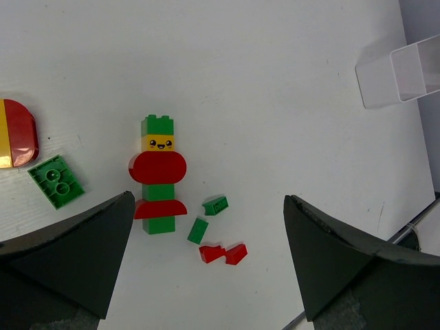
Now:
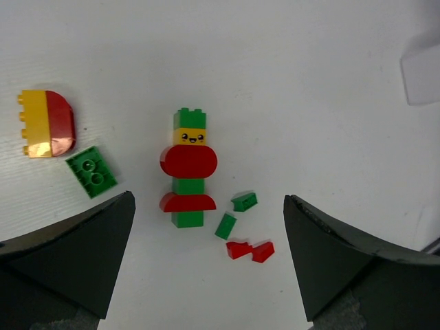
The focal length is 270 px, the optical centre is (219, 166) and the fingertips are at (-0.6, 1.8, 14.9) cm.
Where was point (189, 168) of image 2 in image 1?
[158, 174]
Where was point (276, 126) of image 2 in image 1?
[243, 131]
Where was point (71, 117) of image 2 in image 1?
[33, 126]
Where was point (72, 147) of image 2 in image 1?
[35, 157]
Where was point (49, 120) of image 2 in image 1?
[9, 129]
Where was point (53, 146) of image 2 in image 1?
[13, 156]
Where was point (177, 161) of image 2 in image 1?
[146, 168]
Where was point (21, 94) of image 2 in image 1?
out of view
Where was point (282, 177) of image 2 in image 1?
[251, 180]
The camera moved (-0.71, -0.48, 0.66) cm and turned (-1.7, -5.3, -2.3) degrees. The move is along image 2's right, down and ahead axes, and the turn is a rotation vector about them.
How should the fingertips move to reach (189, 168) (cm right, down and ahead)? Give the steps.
Match in image 1: (158, 174)
Lens distortion: small
Without the rotation = (158, 174) rotated by (1.7, 5.3, 2.3) degrees = (184, 164)
Shift in x = 184 - 189 = -5 px, too small to triangulate
Estimated depth ≈ 30.9 cm
Right of the camera = (x - centre x) · depth / focal length = (189 - 219) · 30.9 / 270 = -3.4 cm
Down from the camera = (y - centre y) · depth / focal length = (168 - 166) · 30.9 / 270 = 0.2 cm
From the fingertips = (right, down, depth) - fingertips = (-3.4, 0.2, 30.9) - (-0.6, 1.8, 14.9) = (-2.8, -1.6, 16.0) cm
Between the fingers? no
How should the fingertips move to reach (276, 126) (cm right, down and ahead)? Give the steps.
Match in image 1: (243, 131)
Lens distortion: small
Without the rotation = (243, 131) rotated by (1.7, 5.3, 2.3) degrees = (270, 124)
Shift in x = 270 - 276 = -6 px, too small to triangulate
Estimated depth ≈ 39.0 cm
Right of the camera = (x - centre x) · depth / focal length = (276 - 219) · 39.0 / 270 = 8.2 cm
Down from the camera = (y - centre y) · depth / focal length = (126 - 166) · 39.0 / 270 = -5.8 cm
From the fingertips = (right, down, depth) - fingertips = (8.2, -5.8, 39.0) - (-0.6, 1.8, 14.9) = (8.8, -7.6, 24.1) cm
Between the fingers? no
